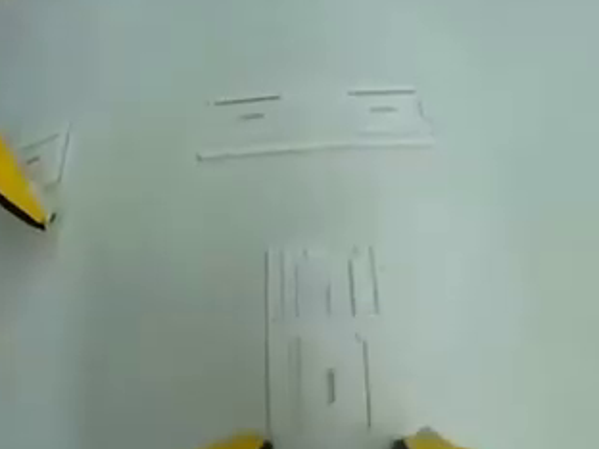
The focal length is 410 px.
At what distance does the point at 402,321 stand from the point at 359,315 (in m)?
0.015

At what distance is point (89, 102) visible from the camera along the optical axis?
20.4 cm

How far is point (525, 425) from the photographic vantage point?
0.116 metres

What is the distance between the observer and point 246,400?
5.17 inches

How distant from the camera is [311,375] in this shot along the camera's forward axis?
0.133 metres

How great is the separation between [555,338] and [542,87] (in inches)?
5.32

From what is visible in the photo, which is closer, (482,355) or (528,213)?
(482,355)

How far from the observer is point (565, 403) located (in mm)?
117

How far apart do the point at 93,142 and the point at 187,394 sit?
0.135 meters

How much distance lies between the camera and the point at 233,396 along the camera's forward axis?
132 mm

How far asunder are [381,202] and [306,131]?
4.8 cm

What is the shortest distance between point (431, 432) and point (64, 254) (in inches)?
6.63

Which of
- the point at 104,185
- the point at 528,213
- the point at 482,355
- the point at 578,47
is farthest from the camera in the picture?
the point at 578,47

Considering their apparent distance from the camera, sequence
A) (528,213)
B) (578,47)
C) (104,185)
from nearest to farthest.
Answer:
(528,213) → (104,185) → (578,47)

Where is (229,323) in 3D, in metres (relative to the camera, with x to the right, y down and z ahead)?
(-0.026, 0.036, 0.144)

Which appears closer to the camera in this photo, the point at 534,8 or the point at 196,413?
the point at 196,413

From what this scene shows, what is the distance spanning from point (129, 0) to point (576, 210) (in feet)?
1.029

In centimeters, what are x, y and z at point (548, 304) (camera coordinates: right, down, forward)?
(9.6, 3.0, 13.4)

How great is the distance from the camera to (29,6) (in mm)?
286

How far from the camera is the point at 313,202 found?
16.2 cm

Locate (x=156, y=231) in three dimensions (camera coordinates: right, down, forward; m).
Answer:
(-0.060, 0.002, 0.163)

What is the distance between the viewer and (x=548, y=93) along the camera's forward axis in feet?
0.592

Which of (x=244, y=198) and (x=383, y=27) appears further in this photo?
(x=383, y=27)
